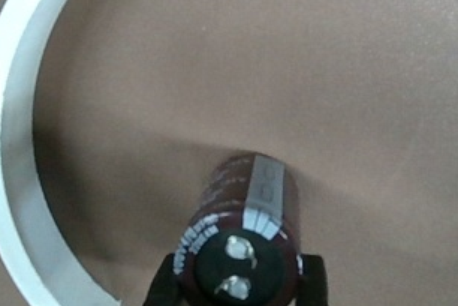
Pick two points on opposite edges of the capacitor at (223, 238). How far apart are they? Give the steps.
True size ≈ 2.8 cm
Edges: (181, 238), (298, 238)
Apparent size = 298 - 181 = 117 px
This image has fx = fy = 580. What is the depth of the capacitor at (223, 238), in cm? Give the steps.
Depth = focal length × true size / apparent size = 580 × 2.8 / 117 = 13.9 cm
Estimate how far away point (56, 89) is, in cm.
16.7
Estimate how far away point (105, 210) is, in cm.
17.6
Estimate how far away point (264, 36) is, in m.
0.168
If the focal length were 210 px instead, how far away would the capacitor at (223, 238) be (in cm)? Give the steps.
Depth = focal length × true size / apparent size = 210 × 2.8 / 117 = 5.0 cm
